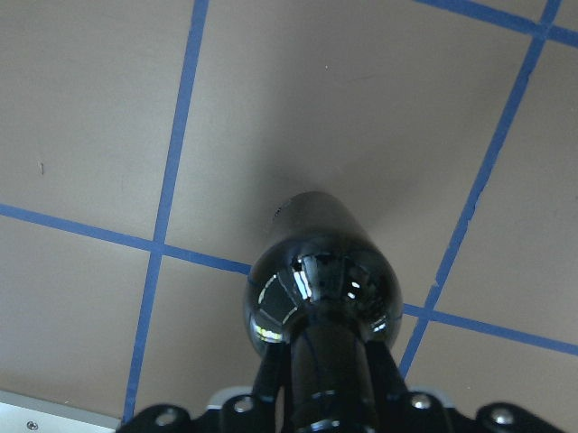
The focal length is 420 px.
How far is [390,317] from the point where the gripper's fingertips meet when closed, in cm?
4.5

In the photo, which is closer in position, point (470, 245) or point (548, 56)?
point (548, 56)

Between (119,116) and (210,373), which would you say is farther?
(210,373)

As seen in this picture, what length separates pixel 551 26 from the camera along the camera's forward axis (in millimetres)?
298

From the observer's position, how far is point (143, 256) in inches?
14.22

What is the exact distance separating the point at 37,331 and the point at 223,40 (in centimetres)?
31.2

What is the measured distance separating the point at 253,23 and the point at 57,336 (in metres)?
0.327

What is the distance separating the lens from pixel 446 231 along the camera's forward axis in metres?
0.346

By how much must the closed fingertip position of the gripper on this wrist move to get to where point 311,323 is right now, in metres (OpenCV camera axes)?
(-0.005, -0.017, 0.000)

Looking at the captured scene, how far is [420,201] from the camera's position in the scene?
33.9cm

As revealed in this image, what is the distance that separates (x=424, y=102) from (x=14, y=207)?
1.130 feet

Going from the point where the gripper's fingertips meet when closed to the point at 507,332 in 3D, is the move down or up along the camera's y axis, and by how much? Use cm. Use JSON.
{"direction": "down", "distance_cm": 4.6}

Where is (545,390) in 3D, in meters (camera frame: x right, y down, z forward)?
(0.237, 0.164, 0.391)

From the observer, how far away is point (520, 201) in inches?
13.27

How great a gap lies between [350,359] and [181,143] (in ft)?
0.804

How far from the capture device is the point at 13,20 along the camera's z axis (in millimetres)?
307

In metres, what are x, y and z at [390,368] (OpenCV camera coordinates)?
(0.032, 0.050, 0.136)

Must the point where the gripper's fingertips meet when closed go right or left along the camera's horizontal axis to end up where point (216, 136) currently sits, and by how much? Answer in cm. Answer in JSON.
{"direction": "left", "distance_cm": 7.2}

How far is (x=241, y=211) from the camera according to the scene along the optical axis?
1.137 ft

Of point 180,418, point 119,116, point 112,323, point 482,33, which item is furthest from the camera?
point 112,323

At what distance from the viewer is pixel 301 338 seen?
0.154 meters

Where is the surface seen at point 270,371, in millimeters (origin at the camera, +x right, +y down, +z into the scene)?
(-7, 50, 135)

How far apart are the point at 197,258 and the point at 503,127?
268 mm

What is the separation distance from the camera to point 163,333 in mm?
384

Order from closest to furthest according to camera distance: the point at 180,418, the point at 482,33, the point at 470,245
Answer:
the point at 180,418 → the point at 482,33 → the point at 470,245

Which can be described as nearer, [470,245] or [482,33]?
[482,33]

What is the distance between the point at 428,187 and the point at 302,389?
24.7cm
